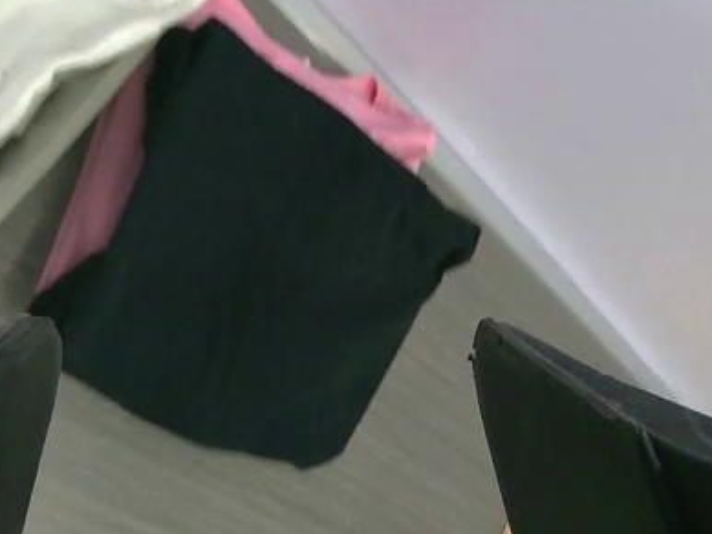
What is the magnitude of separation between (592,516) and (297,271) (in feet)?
0.96

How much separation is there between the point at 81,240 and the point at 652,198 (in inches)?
15.43

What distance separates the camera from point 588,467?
4.03 inches

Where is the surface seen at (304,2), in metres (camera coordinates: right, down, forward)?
(-0.035, -0.178, 0.479)

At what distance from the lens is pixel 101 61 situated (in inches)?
12.77

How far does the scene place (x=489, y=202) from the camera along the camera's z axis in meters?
0.61

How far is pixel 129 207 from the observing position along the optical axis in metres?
0.31

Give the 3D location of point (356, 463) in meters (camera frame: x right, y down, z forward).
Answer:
(-0.001, 0.142, 0.526)

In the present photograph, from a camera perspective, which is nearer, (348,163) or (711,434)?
(711,434)

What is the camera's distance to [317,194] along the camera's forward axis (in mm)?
383

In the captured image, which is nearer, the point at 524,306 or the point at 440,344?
the point at 440,344

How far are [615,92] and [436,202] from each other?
0.13 m

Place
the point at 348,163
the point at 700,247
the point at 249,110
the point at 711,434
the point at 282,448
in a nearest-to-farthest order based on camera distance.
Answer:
1. the point at 711,434
2. the point at 249,110
3. the point at 348,163
4. the point at 282,448
5. the point at 700,247

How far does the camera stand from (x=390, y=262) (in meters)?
0.43

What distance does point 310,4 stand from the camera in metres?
0.48

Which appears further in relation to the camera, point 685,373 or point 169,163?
point 685,373

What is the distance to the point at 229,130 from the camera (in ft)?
1.12

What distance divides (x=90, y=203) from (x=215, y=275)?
0.264 ft

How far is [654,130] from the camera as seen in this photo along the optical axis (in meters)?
0.47

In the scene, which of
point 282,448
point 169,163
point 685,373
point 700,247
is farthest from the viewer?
point 685,373

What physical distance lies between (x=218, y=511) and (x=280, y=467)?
0.05 metres

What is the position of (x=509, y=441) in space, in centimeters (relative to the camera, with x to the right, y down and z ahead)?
(2.7, 3.2, 13.4)

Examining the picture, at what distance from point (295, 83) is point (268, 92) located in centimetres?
1.7
